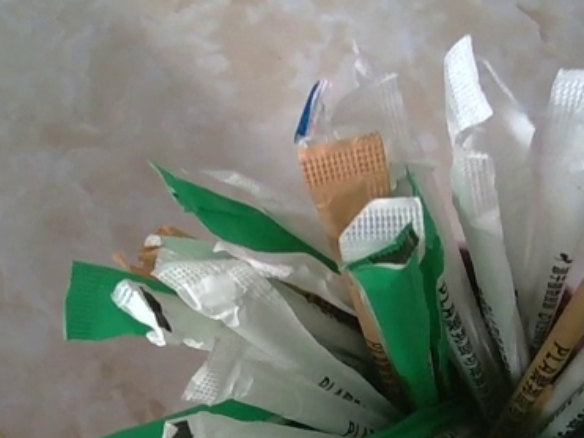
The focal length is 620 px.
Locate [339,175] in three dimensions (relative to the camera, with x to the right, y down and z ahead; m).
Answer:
(0.008, -0.007, 0.108)

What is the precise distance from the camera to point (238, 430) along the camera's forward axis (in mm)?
126

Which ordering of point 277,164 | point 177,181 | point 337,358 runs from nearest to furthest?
point 177,181
point 337,358
point 277,164

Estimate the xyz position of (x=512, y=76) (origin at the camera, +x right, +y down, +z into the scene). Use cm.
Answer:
(12.6, -8.1, 35.3)

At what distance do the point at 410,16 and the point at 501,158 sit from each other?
0.295m

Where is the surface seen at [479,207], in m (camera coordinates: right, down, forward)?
(0.034, -0.002, 0.110)

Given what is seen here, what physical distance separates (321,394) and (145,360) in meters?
0.211

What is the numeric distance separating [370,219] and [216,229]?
28mm

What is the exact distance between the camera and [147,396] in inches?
13.12

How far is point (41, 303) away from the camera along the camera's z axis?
362 mm

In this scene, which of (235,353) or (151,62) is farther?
(151,62)

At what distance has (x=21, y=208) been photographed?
1.259 feet

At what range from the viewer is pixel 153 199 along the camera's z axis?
1.212 ft

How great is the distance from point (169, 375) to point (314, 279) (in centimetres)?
22.7

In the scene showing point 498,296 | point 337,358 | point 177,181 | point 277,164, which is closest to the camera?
point 177,181

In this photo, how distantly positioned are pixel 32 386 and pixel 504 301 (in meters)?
0.296

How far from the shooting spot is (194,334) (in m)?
0.121

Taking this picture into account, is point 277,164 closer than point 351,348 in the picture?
No

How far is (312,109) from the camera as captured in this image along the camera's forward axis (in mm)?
119

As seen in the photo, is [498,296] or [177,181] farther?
[498,296]

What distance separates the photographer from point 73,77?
0.406 meters

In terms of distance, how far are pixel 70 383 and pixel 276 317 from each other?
25.8cm

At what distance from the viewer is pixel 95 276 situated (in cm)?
11.7
